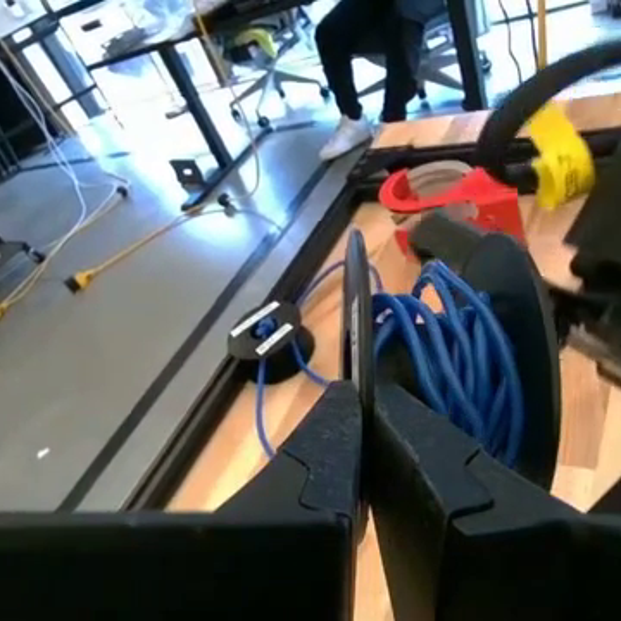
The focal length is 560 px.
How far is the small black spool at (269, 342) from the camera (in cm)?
49.3
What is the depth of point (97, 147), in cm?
441.9
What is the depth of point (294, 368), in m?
0.47
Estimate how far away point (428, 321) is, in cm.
13.5
